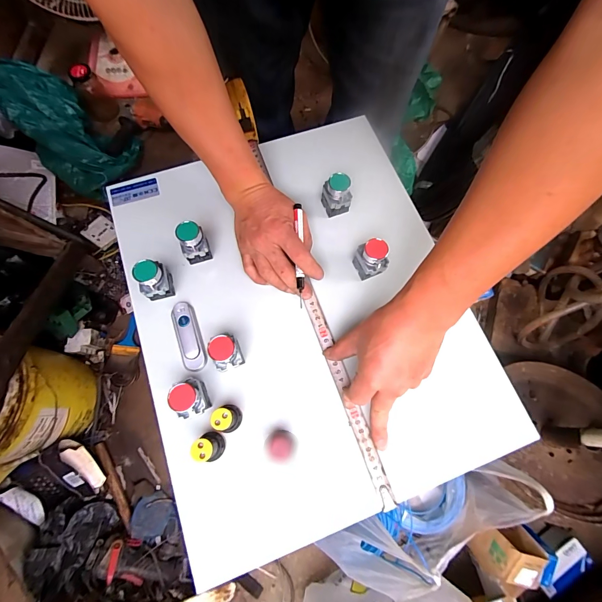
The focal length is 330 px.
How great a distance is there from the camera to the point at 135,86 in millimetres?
1098

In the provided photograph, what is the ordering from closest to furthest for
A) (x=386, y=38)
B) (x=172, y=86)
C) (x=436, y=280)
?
(x=436, y=280)
(x=172, y=86)
(x=386, y=38)

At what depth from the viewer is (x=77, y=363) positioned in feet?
2.878

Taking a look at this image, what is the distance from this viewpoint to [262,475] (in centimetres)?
35.4

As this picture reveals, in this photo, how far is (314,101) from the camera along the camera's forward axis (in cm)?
110.5

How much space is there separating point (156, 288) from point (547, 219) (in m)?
0.375

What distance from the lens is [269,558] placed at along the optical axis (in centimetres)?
32.8

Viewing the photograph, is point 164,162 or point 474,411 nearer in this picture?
point 474,411

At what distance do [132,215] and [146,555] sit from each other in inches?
30.43

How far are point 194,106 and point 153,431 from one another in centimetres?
84.9

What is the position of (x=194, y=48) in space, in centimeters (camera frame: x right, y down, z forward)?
(-10.2, -24.2, 31.3)

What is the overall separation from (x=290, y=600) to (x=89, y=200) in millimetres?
1248

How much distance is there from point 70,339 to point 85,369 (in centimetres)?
9.5

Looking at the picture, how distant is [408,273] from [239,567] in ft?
1.252

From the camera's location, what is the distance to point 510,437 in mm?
372

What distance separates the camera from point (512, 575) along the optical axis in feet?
1.993

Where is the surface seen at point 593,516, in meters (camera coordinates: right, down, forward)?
(0.568, 0.418, 0.633)

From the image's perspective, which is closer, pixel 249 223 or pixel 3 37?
pixel 249 223

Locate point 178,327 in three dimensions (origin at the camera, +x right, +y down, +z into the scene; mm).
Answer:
(-149, 32, 396)

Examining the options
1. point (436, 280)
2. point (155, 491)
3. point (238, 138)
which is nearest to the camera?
point (436, 280)

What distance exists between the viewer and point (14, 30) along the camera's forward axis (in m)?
1.042

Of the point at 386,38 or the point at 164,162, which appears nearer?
the point at 386,38

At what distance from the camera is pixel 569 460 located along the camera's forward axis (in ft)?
2.312
